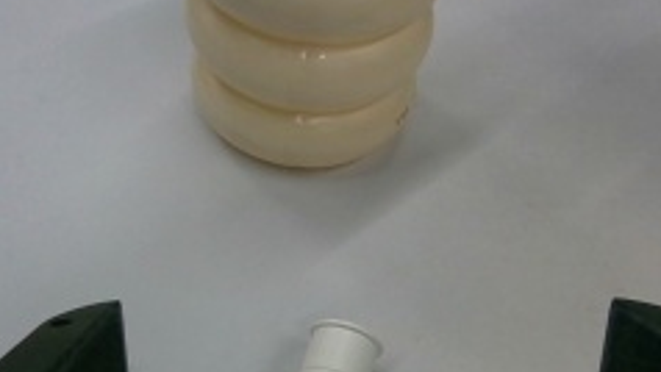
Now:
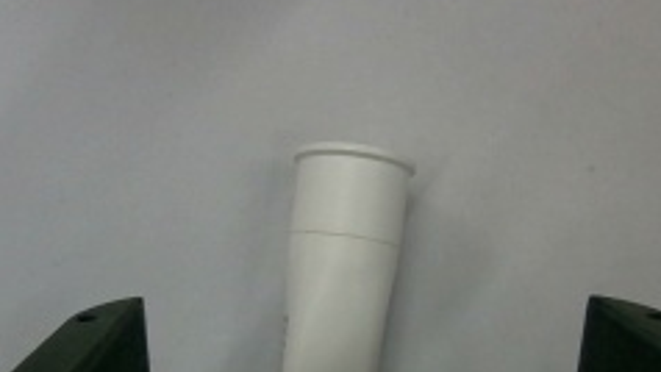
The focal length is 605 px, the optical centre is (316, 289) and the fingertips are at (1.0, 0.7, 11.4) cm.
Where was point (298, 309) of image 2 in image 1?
out of view
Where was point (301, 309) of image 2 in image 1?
out of view
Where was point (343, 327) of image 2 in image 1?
out of view
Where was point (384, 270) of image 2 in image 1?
out of view
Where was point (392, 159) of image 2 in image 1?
[371, 337]
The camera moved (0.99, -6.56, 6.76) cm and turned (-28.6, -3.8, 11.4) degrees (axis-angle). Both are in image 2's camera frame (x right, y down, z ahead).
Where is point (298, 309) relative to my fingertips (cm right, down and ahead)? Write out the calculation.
In image 1: out of view, so can't triangulate
Estimated depth ≈ 13.1 cm
Right of the camera = (x - centre x) · depth / focal length = (298 - 316) · 13.1 / 605 = -0.4 cm
Down from the camera = (y - centre y) · depth / focal length = (309 - 289) · 13.1 / 605 = 0.4 cm
Offset = (right, down, depth) - fingertips = (-0.4, 0.4, 13.1) - (1.0, 0.7, 11.4) = (-1.4, -0.3, 1.7) cm
Between the fingers? no
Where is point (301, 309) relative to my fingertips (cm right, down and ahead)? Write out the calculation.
In image 1: out of view, so can't triangulate
Estimated depth ≈ 13.1 cm
Right of the camera = (x - centre x) · depth / focal length = (301 - 316) · 13.1 / 605 = -0.3 cm
Down from the camera = (y - centre y) · depth / focal length = (309 - 289) · 13.1 / 605 = 0.4 cm
Offset = (right, down, depth) - fingertips = (-0.3, 0.4, 13.1) - (1.0, 0.7, 11.4) = (-1.3, -0.3, 1.7) cm
Between the fingers? no
